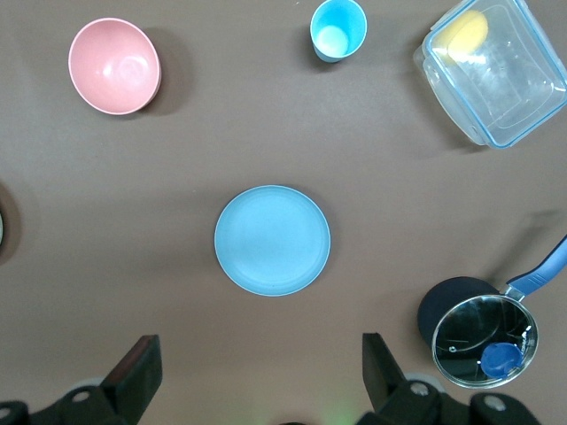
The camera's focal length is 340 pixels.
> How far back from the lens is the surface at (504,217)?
Roughly 595 mm from the viewpoint.
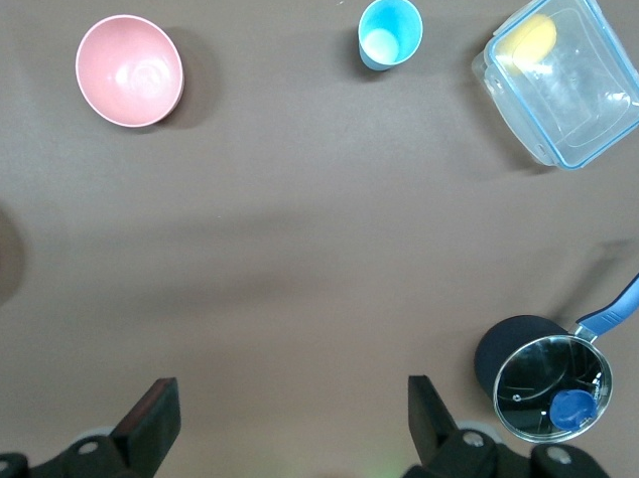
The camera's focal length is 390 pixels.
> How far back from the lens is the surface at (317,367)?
Roughly 635 mm from the viewpoint.
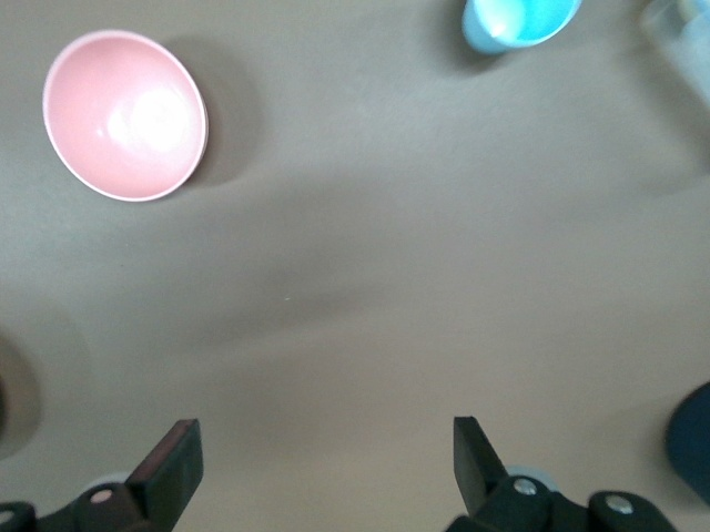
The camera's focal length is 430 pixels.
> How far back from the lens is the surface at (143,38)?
Roughly 348 mm from the viewpoint.
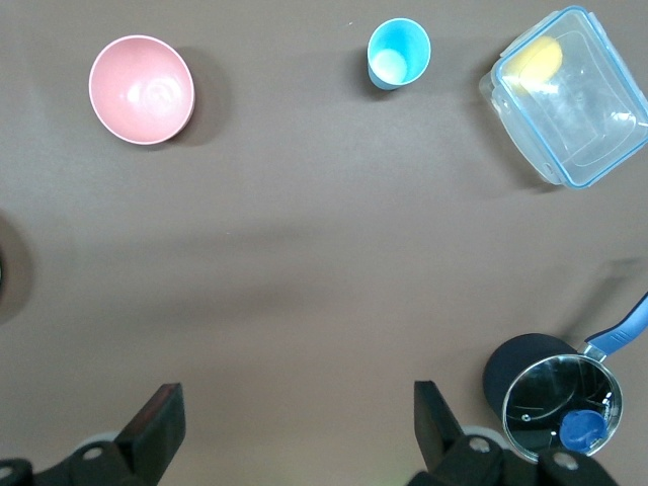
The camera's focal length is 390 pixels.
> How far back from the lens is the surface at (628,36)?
Roughly 543 mm from the viewpoint.
